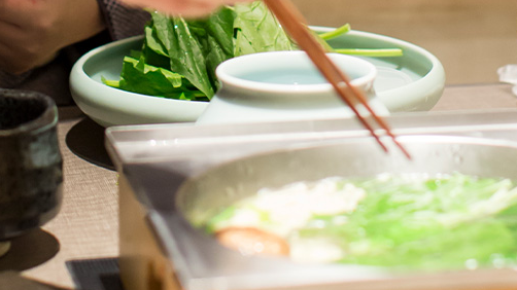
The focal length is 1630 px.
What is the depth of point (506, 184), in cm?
90.3
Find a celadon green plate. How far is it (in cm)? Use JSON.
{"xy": [150, 110], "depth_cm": 107.0}
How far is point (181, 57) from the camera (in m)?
1.14
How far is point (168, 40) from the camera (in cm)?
114.5
